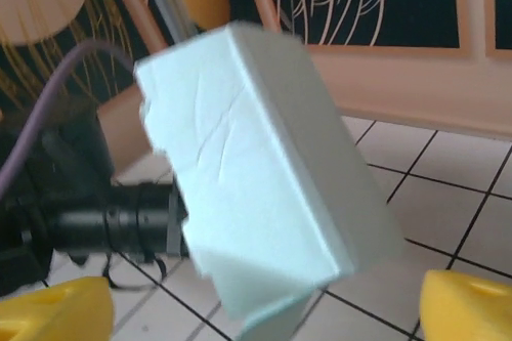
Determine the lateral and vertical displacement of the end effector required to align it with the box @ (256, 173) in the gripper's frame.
Shift 0.002 m left and 0.001 m up.
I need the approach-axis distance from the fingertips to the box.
Around 0.054 m forward.
